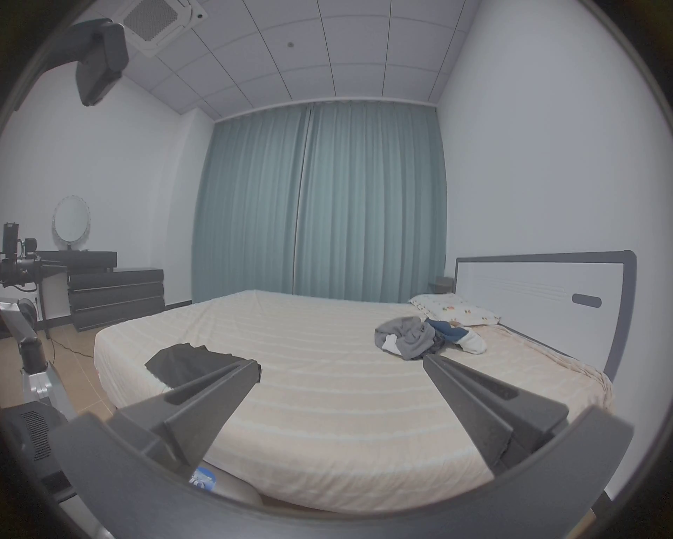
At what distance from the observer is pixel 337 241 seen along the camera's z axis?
198.8cm

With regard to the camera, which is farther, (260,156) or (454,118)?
(260,156)

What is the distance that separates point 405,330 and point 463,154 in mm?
1787

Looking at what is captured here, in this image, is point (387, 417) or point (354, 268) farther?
point (354, 268)

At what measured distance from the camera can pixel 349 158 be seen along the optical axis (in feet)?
6.31

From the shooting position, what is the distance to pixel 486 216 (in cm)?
113.1

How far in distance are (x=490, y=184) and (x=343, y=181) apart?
4.773 ft

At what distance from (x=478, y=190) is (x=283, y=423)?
186.4 centimetres

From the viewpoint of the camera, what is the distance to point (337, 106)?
1912 millimetres

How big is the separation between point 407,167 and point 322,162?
991 millimetres

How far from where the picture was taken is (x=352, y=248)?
1.97m

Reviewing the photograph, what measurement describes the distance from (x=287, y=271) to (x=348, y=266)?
0.70 m

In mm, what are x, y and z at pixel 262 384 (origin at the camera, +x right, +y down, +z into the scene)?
(-203, 313, 430)

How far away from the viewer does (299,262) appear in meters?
2.04

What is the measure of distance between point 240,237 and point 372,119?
223.7 centimetres

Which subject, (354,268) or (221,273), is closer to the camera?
(354,268)

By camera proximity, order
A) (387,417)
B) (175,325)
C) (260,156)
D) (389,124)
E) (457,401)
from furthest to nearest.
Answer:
(260,156) → (389,124) → (175,325) → (387,417) → (457,401)

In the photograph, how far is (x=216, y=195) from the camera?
214.9 centimetres

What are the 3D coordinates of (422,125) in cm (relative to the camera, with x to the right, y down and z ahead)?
(108.6, -182.8, 178.6)

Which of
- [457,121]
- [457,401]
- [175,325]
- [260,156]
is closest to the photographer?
[457,401]

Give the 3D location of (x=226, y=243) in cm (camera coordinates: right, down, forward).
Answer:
(-143.6, -34.9, 214.0)

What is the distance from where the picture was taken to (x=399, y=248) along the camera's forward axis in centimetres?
190.4

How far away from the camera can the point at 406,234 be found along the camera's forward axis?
1.89 metres
